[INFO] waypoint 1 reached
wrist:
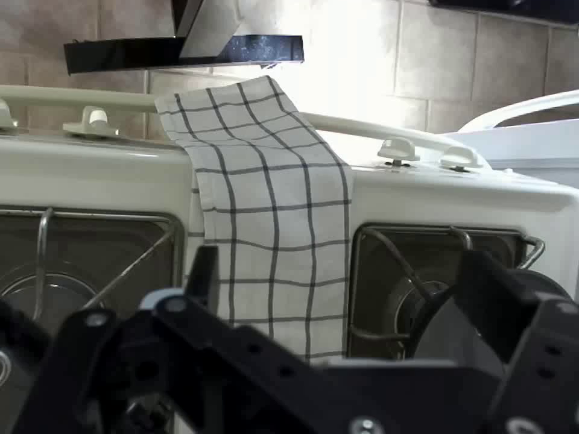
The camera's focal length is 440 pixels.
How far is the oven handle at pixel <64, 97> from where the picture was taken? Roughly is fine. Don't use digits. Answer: four hundred nineteen millimetres
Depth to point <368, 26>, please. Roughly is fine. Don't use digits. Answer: one thousand three hundred fifty-two millimetres
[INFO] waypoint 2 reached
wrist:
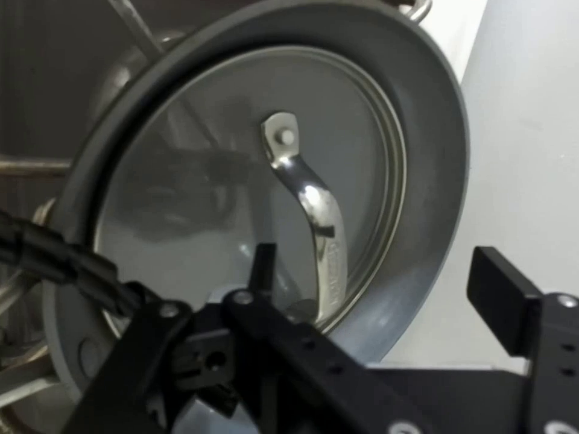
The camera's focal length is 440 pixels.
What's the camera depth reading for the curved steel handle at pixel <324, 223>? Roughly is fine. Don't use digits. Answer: one hundred eighty-seven millimetres
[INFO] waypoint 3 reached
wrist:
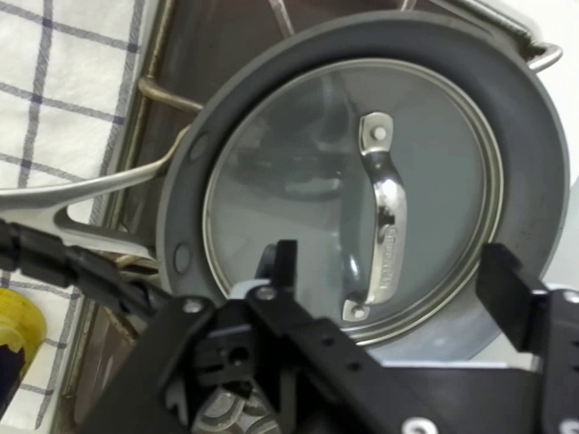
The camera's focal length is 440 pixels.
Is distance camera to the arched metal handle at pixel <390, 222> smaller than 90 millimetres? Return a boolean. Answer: false
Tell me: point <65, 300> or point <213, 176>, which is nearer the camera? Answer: point <213, 176>
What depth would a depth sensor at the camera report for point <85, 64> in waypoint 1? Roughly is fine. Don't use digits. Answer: one thousand seventy-two millimetres
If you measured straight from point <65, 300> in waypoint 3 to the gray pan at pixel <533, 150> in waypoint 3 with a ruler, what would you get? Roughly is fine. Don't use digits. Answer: two hundred eighty-one millimetres
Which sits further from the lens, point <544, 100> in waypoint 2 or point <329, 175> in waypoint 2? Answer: point <544, 100> in waypoint 2
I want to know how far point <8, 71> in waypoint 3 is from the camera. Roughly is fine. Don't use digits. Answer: two hundred twenty-two millimetres
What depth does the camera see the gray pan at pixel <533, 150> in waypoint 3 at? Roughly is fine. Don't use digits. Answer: two hundred twenty-two millimetres
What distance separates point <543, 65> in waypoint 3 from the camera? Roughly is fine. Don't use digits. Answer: two hundred thirty-seven millimetres
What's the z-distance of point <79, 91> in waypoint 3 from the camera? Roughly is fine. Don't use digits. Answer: two hundred thirty-one millimetres
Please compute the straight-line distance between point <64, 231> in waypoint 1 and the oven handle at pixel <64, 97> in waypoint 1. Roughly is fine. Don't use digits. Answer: one hundred fifty-one millimetres
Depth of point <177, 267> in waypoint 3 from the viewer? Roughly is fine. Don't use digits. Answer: two hundred fourteen millimetres
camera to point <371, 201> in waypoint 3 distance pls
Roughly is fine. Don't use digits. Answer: two hundred forty-nine millimetres
